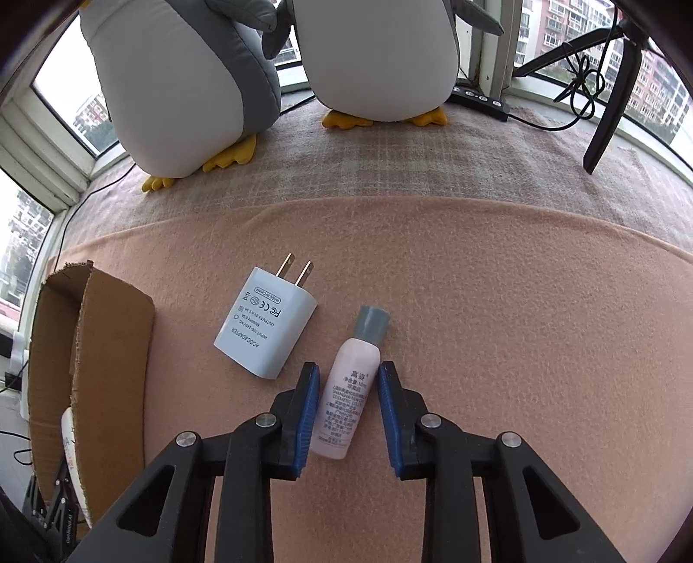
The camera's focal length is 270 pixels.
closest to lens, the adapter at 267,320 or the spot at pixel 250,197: The adapter at 267,320.
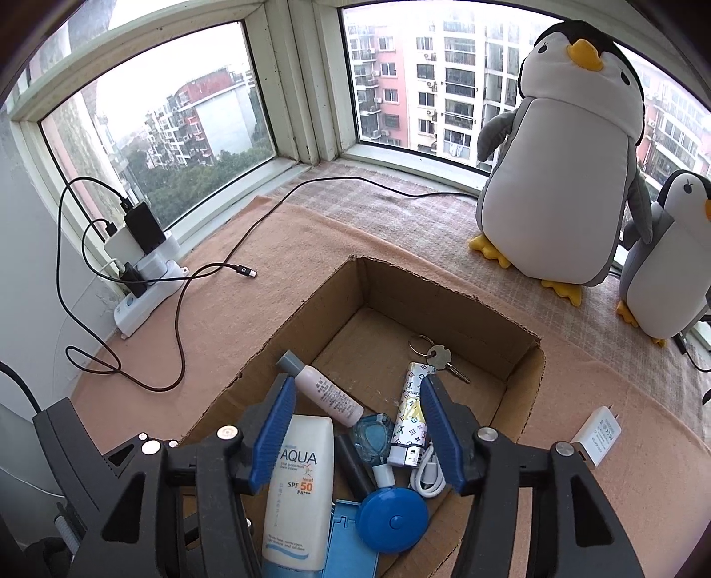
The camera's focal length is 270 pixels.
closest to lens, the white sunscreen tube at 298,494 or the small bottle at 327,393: The white sunscreen tube.
